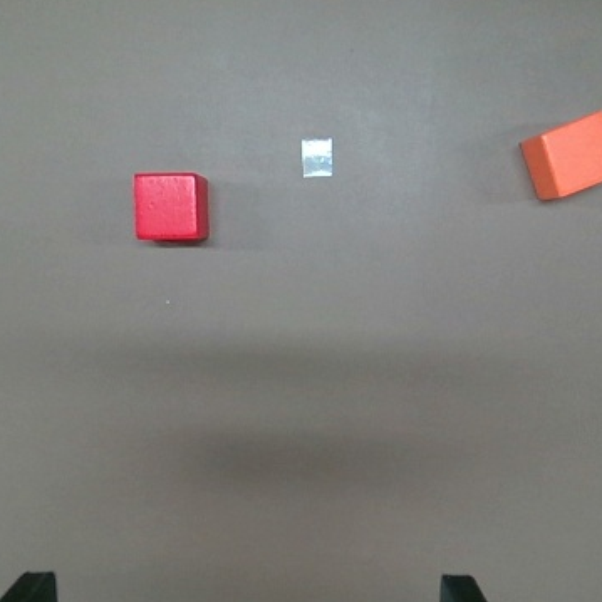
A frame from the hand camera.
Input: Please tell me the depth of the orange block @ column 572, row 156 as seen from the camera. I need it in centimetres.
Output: 47.7
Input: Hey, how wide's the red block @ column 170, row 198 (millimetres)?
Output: 55
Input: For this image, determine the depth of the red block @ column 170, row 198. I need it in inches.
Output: 19.5
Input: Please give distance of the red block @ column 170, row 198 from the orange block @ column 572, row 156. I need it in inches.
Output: 11.9
